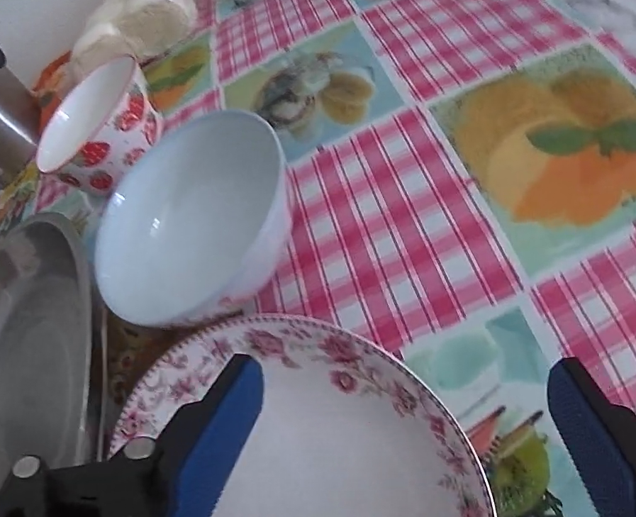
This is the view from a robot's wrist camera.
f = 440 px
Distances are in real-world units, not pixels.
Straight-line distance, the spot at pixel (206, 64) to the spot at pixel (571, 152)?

308 mm

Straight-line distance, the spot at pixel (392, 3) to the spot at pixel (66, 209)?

332 mm

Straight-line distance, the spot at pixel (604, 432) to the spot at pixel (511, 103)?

192 mm

